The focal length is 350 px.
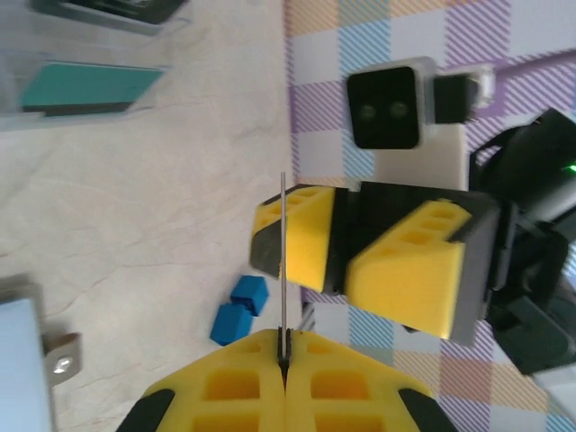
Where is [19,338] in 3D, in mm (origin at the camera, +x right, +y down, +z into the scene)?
(-141, 65, 187)

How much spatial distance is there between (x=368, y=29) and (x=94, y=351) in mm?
607

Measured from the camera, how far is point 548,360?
227 mm

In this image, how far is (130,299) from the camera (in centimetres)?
28.1

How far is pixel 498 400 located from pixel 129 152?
2.432 feet

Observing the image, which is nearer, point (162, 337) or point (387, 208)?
point (387, 208)

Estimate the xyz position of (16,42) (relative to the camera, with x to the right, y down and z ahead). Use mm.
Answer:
(-151, -99, 199)

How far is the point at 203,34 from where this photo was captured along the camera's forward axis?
1.215 feet

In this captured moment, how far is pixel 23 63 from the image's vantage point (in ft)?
0.665

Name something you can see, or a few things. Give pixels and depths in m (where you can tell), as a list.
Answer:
- thin dark credit card (283, 261)
- teal card (91, 87): 0.203 m

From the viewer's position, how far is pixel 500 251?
156 millimetres

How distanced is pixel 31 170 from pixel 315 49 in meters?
0.546

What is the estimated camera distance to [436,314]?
118 millimetres

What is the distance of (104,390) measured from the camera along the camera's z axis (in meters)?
0.258

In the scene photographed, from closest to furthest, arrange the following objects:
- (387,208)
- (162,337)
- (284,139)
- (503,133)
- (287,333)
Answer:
(287,333), (387,208), (503,133), (162,337), (284,139)

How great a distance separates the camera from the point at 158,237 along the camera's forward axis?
311 mm

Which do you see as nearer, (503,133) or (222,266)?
(503,133)

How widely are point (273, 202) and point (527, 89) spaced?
54.8 centimetres
